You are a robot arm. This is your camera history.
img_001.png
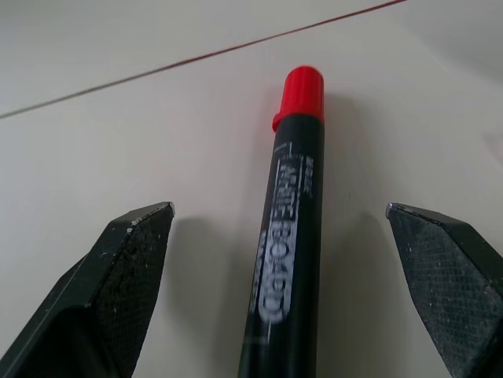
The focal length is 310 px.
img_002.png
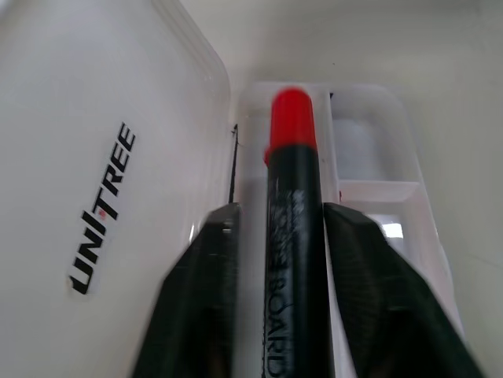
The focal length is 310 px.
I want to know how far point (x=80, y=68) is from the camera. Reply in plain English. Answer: Close to 9 cm.
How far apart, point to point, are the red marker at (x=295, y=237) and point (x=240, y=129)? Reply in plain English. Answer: Approximately 10 cm.
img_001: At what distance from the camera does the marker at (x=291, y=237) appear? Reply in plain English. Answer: Its depth is about 8 cm.
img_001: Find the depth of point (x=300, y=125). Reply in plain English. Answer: It's about 11 cm away.
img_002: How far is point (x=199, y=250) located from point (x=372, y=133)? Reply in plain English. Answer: approx 13 cm
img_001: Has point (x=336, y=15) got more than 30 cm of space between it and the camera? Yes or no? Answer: no
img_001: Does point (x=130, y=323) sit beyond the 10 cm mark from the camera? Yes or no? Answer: no
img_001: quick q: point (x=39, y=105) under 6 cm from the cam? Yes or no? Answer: no
